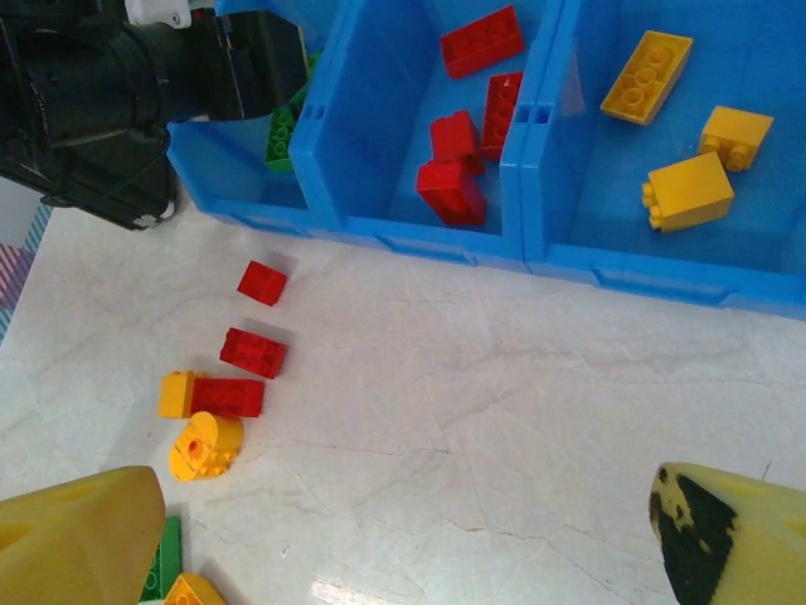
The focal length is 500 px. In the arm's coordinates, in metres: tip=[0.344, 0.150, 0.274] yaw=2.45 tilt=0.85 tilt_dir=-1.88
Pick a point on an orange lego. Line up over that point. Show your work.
Orange lego: at (205, 448)
Going straight down, the gripper lands at: (562, 471)
Error right in the picture: about -0.281 m
Error up in the picture: about 0.020 m
Picture right, in the arm's axes = (cos(yaw), sin(yaw)) = (cos(2.45), sin(2.45)) = (-0.770, 0.638)
Picture up, in the arm's axes = (-sin(yaw), cos(yaw)) = (-0.638, -0.770)
Move = error right * picture right + error up * picture up = -0.281 * (-0.770, 0.638) + 0.020 * (-0.638, -0.770) = (0.204, -0.195) m
Target = tip + move = (0.344, 0.150) + (0.204, -0.195) = (0.548, -0.045) m
Distance to move = sqrt(0.204^2 + (-0.195)^2) = 0.282 m
Lined up already (within 0.02 m)? 0.282 >= 0.02, so no
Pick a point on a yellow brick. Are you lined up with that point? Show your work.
Yellow brick: at (636, 97)
Going straight down, the gripper lands at: (562, 471)
Error right in the picture: about 0.080 m
Error up in the picture: about 0.245 m
Picture right, in the arm's axes = (cos(yaw), sin(yaw)) = (cos(2.45), sin(2.45)) = (-0.770, 0.638)
Picture up, in the arm's axes = (-sin(yaw), cos(yaw)) = (-0.638, -0.770)
Move = error right * picture right + error up * picture up = 0.080 * (-0.770, 0.638) + 0.245 * (-0.638, -0.770) = (-0.218, -0.138) m
Target = tip + move = (0.344, 0.150) + (-0.218, -0.138) = (0.126, 0.012) m
Distance to move = sqrt((-0.218)^2 + (-0.138)^2) = 0.258 m
Lined up (within 0.02 m)? 0.258 >= 0.02, so no
